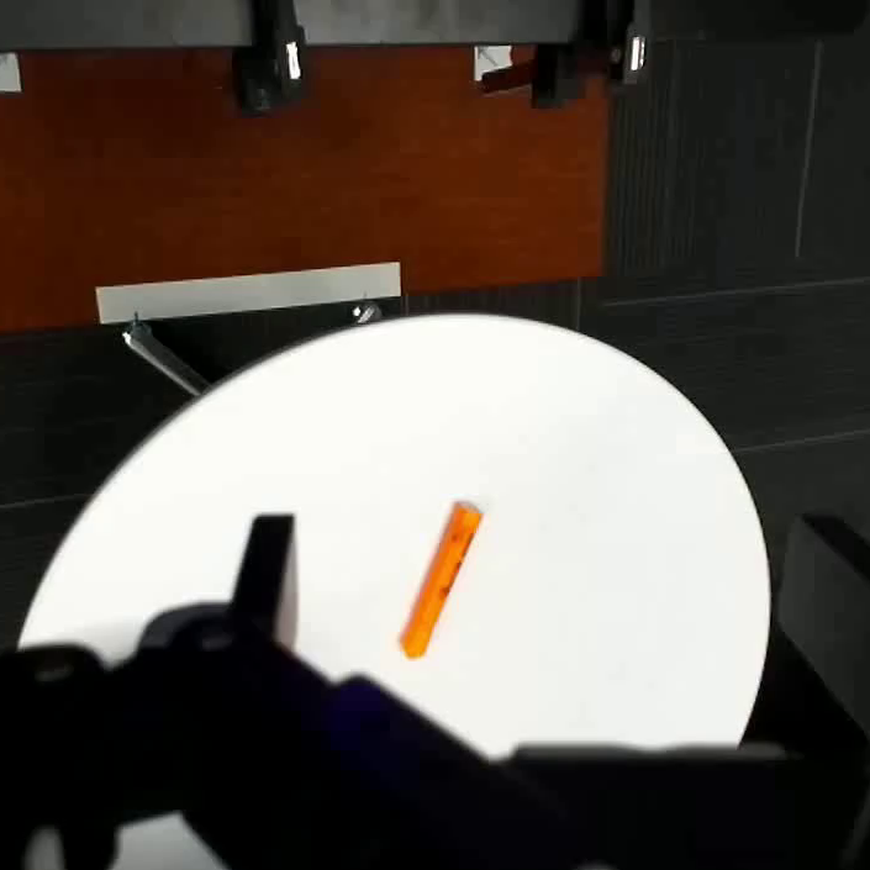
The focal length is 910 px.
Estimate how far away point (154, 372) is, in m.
1.282
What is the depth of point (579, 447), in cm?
65.2
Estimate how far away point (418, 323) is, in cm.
59.0
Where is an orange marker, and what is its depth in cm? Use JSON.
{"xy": [467, 516], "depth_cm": 61.8}
